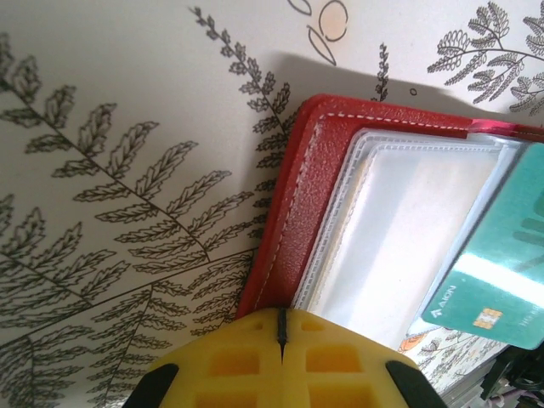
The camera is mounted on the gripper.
left/right + up/down from the gripper axis to the card holder at [293, 196]
Answer:
0.002 meters to the right, 0.042 meters up
please estimate depth for the card holder at [293, 196]
Answer:
Approx. 0.071 meters
